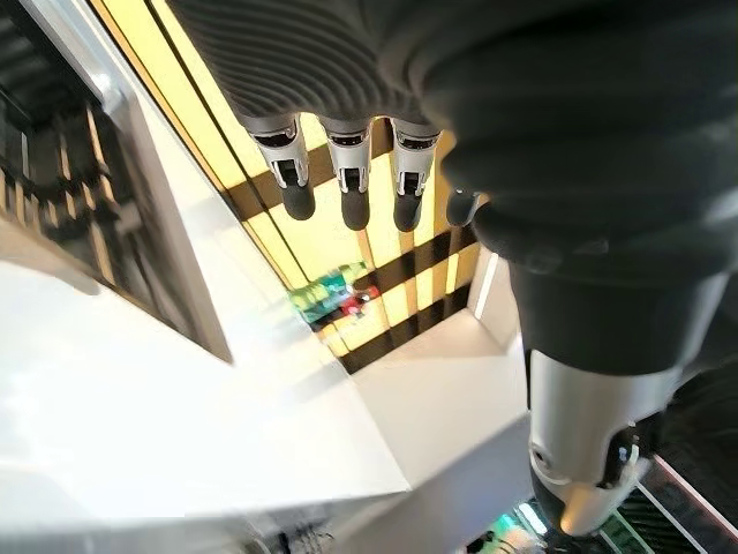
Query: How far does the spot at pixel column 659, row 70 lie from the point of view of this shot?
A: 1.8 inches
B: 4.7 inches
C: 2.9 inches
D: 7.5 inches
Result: A: 1.8 inches
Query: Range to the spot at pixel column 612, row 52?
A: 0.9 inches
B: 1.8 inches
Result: B: 1.8 inches
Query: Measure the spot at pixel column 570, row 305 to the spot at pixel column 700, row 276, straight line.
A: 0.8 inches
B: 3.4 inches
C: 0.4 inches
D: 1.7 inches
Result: A: 0.8 inches
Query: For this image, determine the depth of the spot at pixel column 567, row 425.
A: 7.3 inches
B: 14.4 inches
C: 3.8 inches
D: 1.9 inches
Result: C: 3.8 inches
